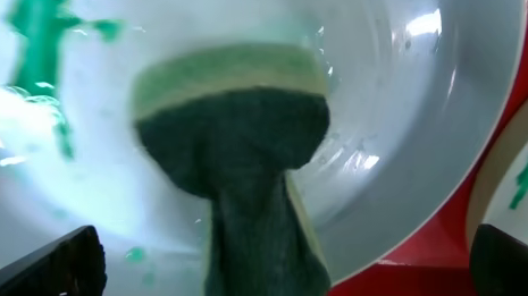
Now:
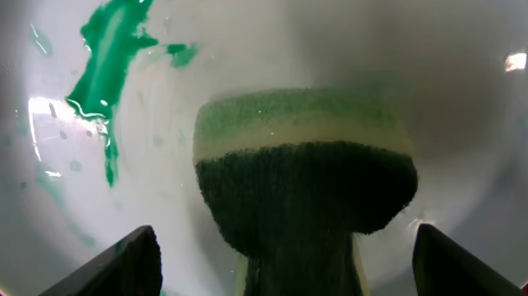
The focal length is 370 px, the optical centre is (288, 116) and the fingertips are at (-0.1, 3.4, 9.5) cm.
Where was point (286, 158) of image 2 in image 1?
[211, 106]
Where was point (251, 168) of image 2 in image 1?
[182, 120]
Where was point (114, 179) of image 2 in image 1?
[72, 154]
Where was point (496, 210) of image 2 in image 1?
[424, 132]
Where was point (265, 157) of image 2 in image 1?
[192, 108]
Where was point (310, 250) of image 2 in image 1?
[247, 187]
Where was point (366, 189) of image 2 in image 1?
[285, 127]
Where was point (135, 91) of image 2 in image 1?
[73, 69]
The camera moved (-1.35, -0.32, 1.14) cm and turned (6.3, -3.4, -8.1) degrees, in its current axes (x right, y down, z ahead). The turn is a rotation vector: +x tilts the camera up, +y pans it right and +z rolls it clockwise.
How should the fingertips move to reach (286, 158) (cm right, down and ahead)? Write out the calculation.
Match in image 1: (211, 106)
Lens distortion: small
Without the rotation = (211, 106) rotated by (-6.3, 3.4, 8.1) degrees = (233, 137)
Disparity in x = 233 − 286 = -53 px
Pixels from centre = 233 − 288 = -55 px
Depth = (focal length × move right − pixels from centre × move ahead) ÷ disparity = (370 × (-1.35) − (-55) × 1.14) ÷ (-53) = (-499.5 − (-62.7)) ÷ (-53) = -436.8 ÷ (-53) = 8.2 cm
Right of the camera = (x − centre x) × depth ÷ focal length = (286 − 288) × 8.2 ÷ 370 = 0.0 cm
Down from the camera = (y − centre y) × depth ÷ focal length = (158 − 116) × 8.2 ÷ 370 = 0.9 cm
From the fingertips = (right, down, depth) − fingertips = (0.0, 0.9, 8.2) − (-0.1, 3.4, 9.5) = (0.1, -2.5, -1.3) cm
Between the fingers? no
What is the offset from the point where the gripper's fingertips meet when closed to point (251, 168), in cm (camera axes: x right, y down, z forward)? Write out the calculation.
Match in image 1: (182, 120)
Lens distortion: small
Without the rotation = (182, 120) rotated by (-6.3, 3.4, 8.1) degrees = (202, 147)
Disparity in x = 202 − 251 = -49 px
Pixels from centre = 202 − 288 = -86 px
Depth = (focal length × move right − pixels from centre × move ahead) ÷ disparity = (370 × (-1.35) − (-86) × 1.14) ÷ (-49) = (-499.5 − (-98.04)) ÷ (-49) = -401.46 ÷ (-49) = 8.2 cm
Right of the camera = (x − centre x) × depth ÷ focal length = (251 − 288) × 8.2 ÷ 370 = -0.8 cm
Down from the camera = (y − centre y) × depth ÷ focal length = (168 − 116) × 8.2 ÷ 370 = 1.2 cm
From the fingertips = (right, down, depth) − fingertips = (-0.8, 1.2, 8.2) − (-0.1, 3.4, 9.5) = (-0.7, -2.2, -1.3) cm
Between the fingers? no
